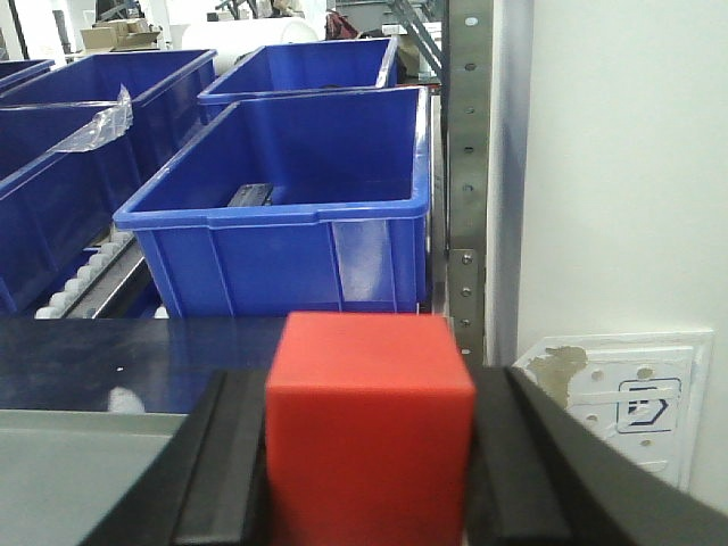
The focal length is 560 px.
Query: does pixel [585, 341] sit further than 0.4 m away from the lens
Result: Yes.
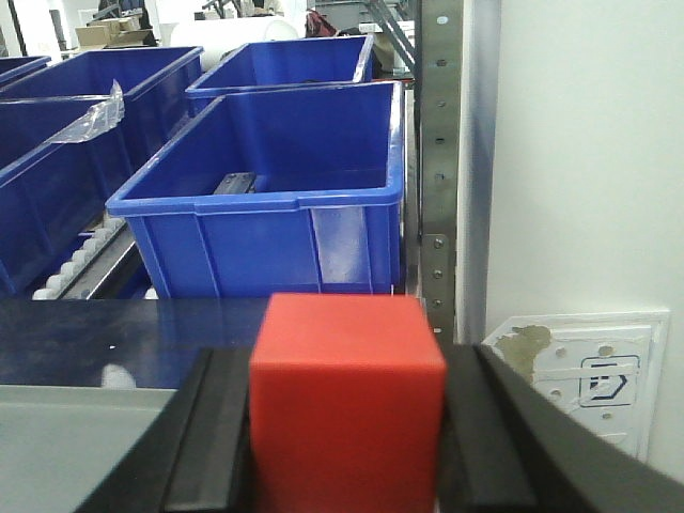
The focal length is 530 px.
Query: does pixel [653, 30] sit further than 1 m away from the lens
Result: No.
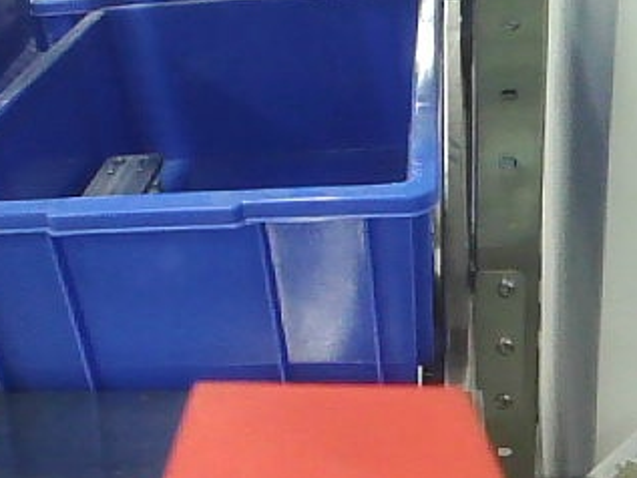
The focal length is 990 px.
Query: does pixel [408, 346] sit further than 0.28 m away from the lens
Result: Yes.
